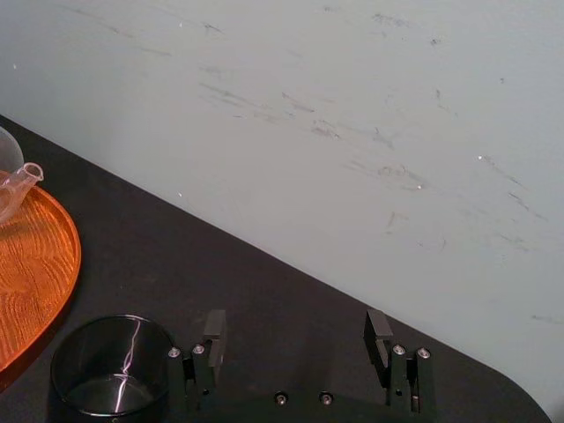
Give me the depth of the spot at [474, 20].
The spot at [474, 20] sits about 29.9 cm away.
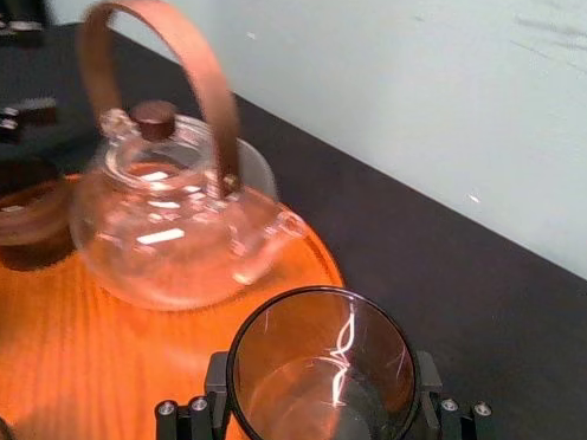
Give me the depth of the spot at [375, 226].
The spot at [375, 226] sits about 39.4 cm away.
